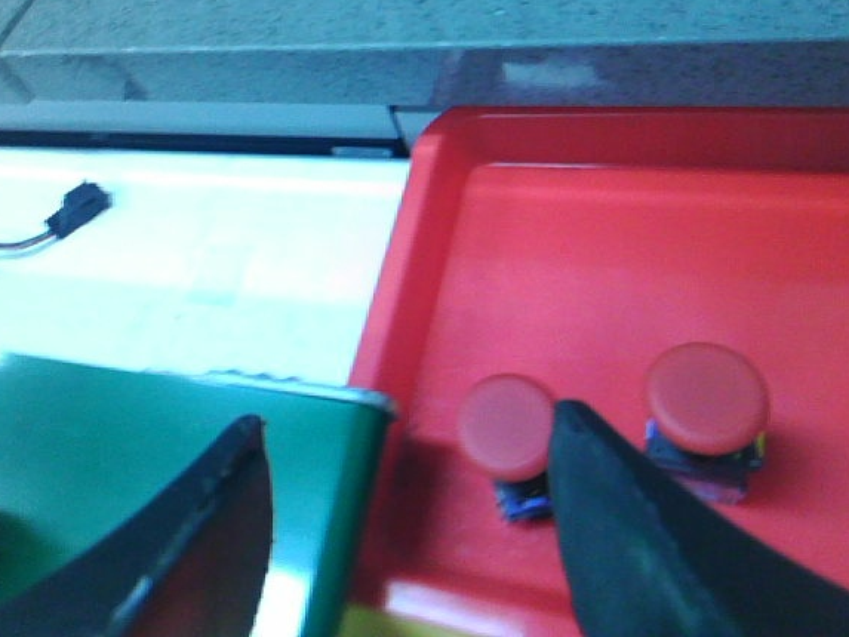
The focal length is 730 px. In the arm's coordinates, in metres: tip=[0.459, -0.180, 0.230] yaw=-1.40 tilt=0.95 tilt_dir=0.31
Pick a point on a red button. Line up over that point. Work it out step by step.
Red button: pixel (707, 396)
Going straight down, the gripper lands at: (524, 621)
Offset right in the image ≈ 0.070 m
Offset up in the image ≈ 0.057 m
Image right, in the arm's axes = (cos(yaw), sin(yaw)) = (cos(-1.40), sin(-1.40)) = (0.170, -0.985)
Image up, in the arm's axes = (-sin(yaw), cos(yaw)) = (0.985, 0.170)
Move = offset right · image right + offset up · image up = 0.070 · (0.170, -0.985) + 0.057 · (0.985, 0.170) = (0.068, -0.059) m
Target = tip + move = (0.459, -0.180) + (0.068, -0.059) = (0.527, -0.239) m
Length of the move = √(0.068² + (-0.059)²) = 0.090 m
Lined up before moving (within 0.02 m)? 0.090 ≥ 0.02, so no
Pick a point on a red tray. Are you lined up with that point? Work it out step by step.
Red tray: pixel (572, 243)
Going straight down, the gripper lands at: (524, 621)
Offset right in the image ≈ 0.041 m
Offset up in the image ≈ 0.173 m
Image right, in the arm's axes = (cos(yaw), sin(yaw)) = (cos(-1.40), sin(-1.40)) = (0.170, -0.985)
Image up, in the arm's axes = (-sin(yaw), cos(yaw)) = (0.985, 0.170)
Move = offset right · image right + offset up · image up = 0.041 · (0.170, -0.985) + 0.173 · (0.985, 0.170) = (0.177, -0.011) m
Target = tip + move = (0.459, -0.180) + (0.177, -0.011) = (0.636, -0.191) m
Length of the move = √(0.177² + (-0.011)²) = 0.177 m
Lined up (within 0.02 m)? 0.177 ≥ 0.02, so no
